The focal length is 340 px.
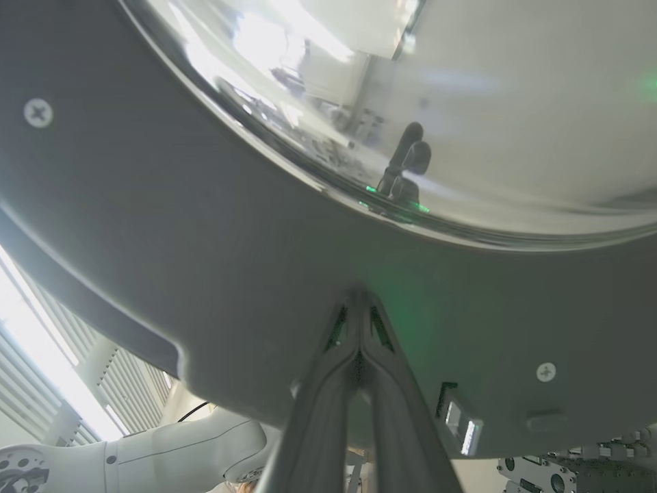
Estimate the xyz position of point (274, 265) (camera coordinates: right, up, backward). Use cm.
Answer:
(-1.7, -0.6, -10.5)

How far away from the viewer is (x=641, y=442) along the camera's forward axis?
0.369m

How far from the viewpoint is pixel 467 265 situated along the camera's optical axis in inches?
4.44

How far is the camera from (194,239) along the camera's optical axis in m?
0.101

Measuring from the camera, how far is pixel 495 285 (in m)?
0.113

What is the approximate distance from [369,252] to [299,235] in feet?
0.077

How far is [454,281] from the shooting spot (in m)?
0.113

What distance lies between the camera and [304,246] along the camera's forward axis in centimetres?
10.4

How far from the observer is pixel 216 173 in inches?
3.78

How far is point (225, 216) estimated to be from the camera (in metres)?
0.099

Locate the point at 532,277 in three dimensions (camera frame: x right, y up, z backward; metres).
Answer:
(0.071, -0.011, -0.114)

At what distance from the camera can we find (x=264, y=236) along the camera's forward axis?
0.101 metres

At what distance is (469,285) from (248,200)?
77mm

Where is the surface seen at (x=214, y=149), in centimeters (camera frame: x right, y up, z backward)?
(-3.2, 2.7, -9.6)
